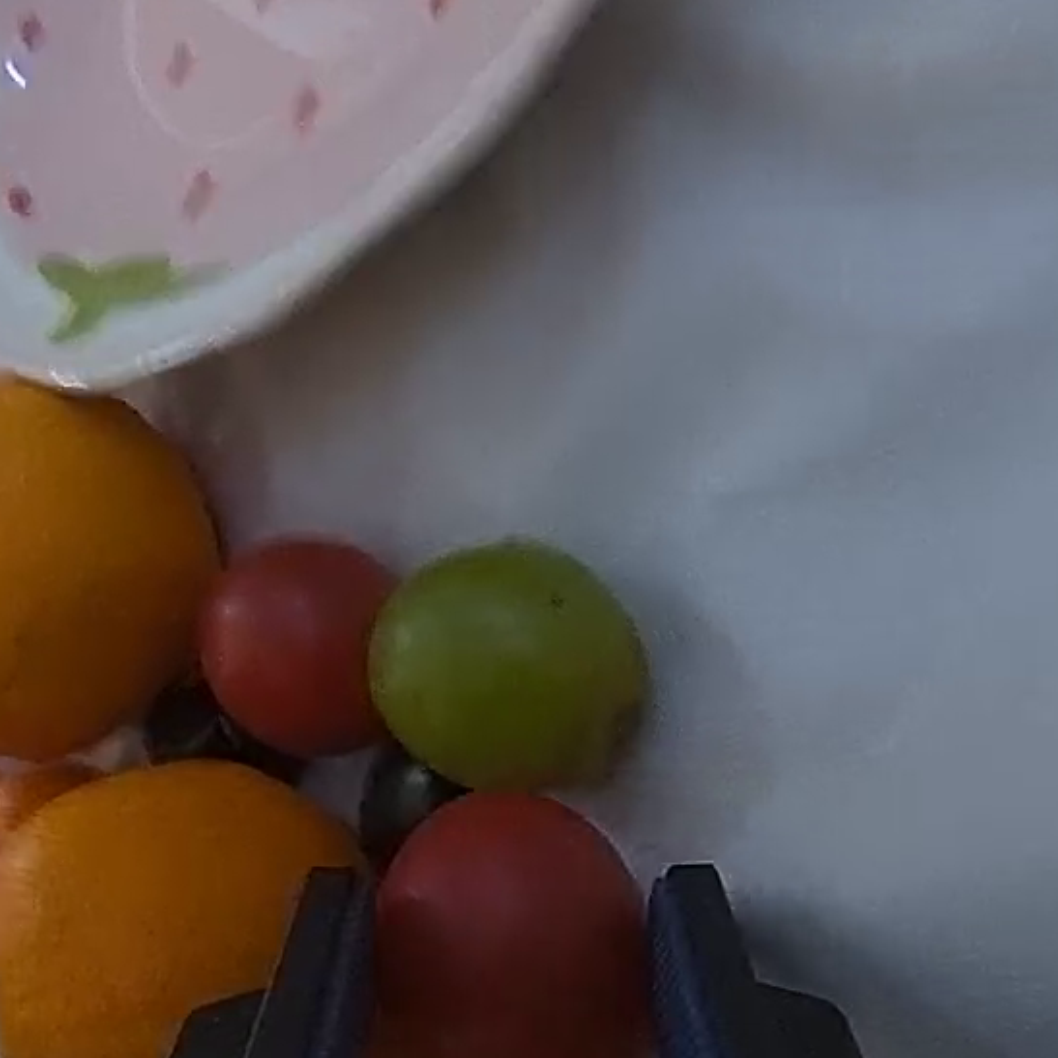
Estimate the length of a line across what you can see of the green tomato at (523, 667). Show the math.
Actual span ≈ 3.3 cm
Opposite edges: (366, 667), (648, 667)
Span in pixels = 648 - 366 = 282 px
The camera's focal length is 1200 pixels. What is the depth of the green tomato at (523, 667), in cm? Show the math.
Distance from the camera = focal length · actual span / span in pixels = 1200 · 3.3 / 282 = 14.0 cm
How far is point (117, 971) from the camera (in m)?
0.128
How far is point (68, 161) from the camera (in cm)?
21.1
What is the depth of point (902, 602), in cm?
11.9
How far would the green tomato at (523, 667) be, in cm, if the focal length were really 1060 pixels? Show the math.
Distance from the camera = focal length · actual span / span in pixels = 1060 · 3.3 / 282 = 12.4 cm
